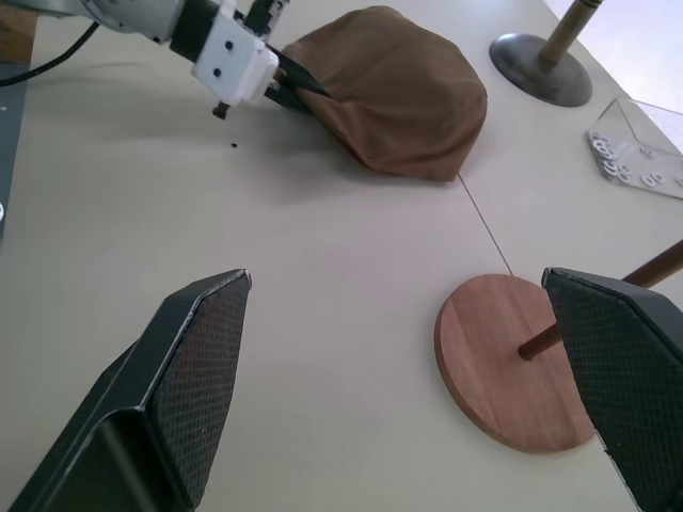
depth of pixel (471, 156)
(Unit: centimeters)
44 cm
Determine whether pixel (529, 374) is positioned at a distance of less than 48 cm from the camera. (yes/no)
yes
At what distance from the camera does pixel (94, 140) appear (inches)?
13 in
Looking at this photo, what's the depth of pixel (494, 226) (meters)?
0.39 m
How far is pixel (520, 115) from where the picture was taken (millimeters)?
511 mm
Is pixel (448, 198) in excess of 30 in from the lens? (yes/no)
no
